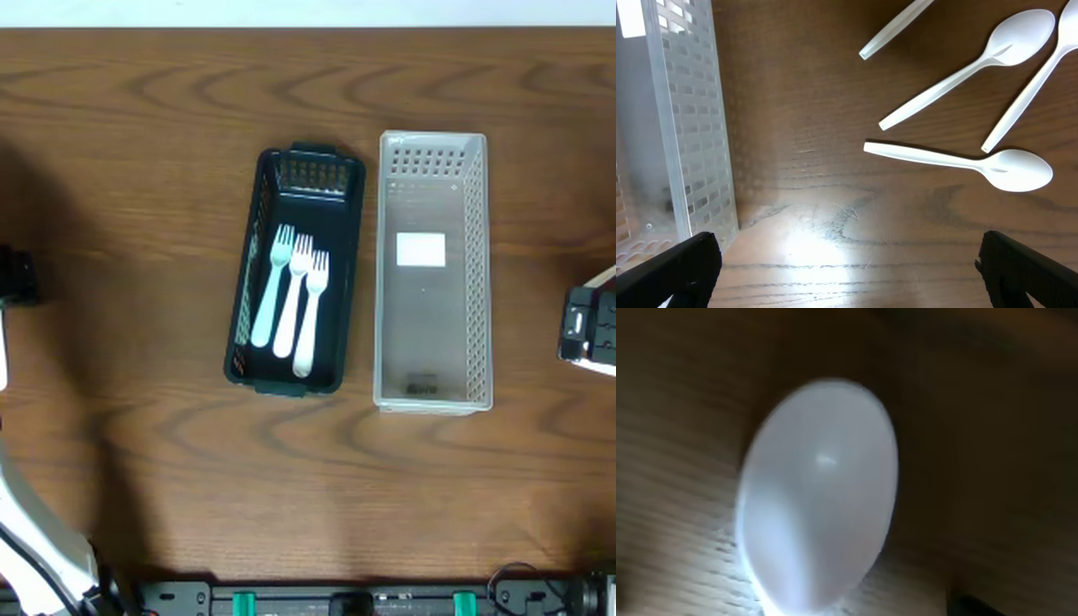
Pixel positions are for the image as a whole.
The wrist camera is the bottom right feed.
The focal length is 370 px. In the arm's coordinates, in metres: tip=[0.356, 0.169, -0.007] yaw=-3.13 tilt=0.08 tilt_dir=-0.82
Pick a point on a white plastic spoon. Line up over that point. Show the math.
White plastic spoon: at (817, 511)
Going straight down, the gripper lands at: (789, 614)
Gap right in the image ≈ 0.006 m
Gap up in the image ≈ 0.030 m
Image right, in the arm's axes = (cos(yaw), sin(yaw)) = (cos(-3.13), sin(-3.13)) = (-1.000, -0.012)
Image up, in the arm's axes = (-sin(yaw), cos(yaw)) = (0.012, -1.000)
Move = gap right × image right + gap up × image up = 0.006 × (-1.000, -0.012) + 0.030 × (0.012, -1.000) = (-0.006, -0.030) m
New position = tip + move = (0.356, 0.169) + (-0.006, -0.030) = (0.350, 0.139) m
Distance to move = √((-0.006)² + (-0.030)²) = 0.031 m
Already lined up (within 0.02 m)? 0.031 ≥ 0.02, so no
